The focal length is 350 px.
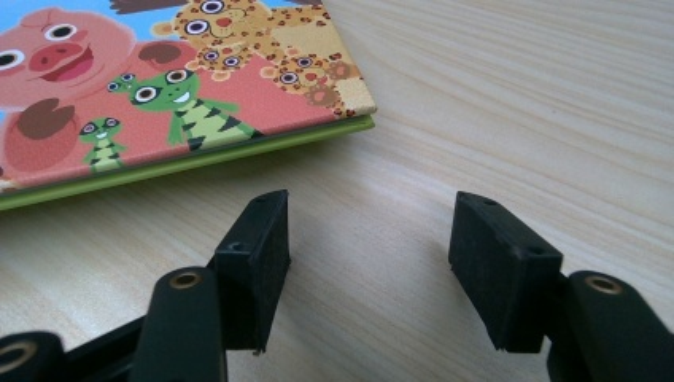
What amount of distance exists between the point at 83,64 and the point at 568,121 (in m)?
0.18

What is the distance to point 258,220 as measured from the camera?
7.5cm

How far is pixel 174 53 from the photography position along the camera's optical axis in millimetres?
112

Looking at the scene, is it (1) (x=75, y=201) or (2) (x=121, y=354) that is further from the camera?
(1) (x=75, y=201)

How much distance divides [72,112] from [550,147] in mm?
161

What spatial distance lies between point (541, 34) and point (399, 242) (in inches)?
5.38

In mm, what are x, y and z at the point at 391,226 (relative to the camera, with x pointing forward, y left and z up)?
(115, -18, -12)

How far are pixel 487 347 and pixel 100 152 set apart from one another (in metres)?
0.12

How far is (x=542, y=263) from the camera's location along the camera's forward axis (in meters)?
0.06

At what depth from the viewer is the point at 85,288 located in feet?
0.34

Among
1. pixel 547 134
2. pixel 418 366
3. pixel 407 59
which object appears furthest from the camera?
pixel 407 59

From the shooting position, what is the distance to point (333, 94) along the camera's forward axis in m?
0.10

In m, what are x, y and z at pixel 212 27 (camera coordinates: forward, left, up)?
(0.120, 0.043, 0.057)

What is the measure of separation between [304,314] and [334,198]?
40 mm

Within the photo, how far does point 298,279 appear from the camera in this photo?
105mm

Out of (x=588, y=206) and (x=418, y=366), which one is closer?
(x=418, y=366)

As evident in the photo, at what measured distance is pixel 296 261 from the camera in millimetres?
108

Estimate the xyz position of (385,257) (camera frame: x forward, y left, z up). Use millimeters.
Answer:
(109, -15, -21)

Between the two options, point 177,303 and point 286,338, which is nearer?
point 177,303

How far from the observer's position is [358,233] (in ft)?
0.37

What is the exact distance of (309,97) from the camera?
103 mm

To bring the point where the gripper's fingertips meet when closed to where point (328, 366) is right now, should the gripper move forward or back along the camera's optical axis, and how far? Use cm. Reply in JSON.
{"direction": "back", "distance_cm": 2.0}

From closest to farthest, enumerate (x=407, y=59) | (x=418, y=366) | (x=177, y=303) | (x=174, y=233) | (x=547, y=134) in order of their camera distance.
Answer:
(x=177, y=303) → (x=418, y=366) → (x=174, y=233) → (x=547, y=134) → (x=407, y=59)

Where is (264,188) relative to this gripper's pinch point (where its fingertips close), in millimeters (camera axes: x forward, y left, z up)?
(10, 34, 7)

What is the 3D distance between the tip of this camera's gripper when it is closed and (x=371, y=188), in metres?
0.01

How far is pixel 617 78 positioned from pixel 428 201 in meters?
0.11

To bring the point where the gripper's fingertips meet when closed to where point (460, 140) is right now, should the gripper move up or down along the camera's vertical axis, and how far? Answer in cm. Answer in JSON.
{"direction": "up", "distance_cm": 2.6}
